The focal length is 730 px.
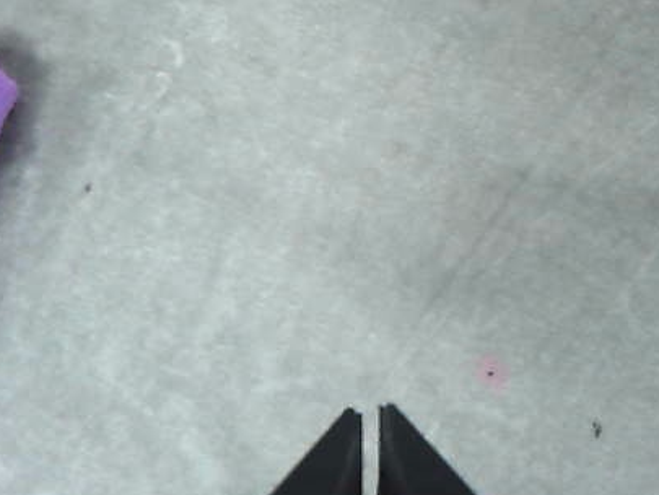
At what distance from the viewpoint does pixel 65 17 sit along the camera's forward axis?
285 millimetres

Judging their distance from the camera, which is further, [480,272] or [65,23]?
[65,23]

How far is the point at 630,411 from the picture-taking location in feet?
0.76

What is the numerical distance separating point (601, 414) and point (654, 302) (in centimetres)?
4.0

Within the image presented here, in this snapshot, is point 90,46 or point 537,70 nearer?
point 537,70

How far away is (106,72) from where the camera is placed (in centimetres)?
27.9

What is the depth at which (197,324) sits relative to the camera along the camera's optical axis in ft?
0.85

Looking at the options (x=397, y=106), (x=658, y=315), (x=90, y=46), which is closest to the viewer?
(x=658, y=315)

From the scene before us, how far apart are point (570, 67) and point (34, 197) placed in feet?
0.64

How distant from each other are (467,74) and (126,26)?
0.13 m

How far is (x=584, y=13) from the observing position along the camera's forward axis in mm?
252

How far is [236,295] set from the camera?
0.846 feet

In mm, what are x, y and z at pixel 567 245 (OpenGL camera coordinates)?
(79, 1, -242)

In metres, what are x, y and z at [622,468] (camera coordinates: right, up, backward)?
(0.093, -0.070, -0.229)

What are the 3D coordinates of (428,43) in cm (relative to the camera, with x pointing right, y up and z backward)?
(3.5, 7.2, -26.0)

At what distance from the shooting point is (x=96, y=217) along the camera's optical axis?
0.27m

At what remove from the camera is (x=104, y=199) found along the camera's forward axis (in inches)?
10.67

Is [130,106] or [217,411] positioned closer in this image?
[217,411]

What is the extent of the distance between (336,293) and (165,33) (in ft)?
0.38

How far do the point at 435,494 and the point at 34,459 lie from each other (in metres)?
0.21

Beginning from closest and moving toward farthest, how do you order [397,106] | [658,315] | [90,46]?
[658,315], [397,106], [90,46]

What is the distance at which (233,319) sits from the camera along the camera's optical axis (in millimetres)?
257

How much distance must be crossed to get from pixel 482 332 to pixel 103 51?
17.3 cm
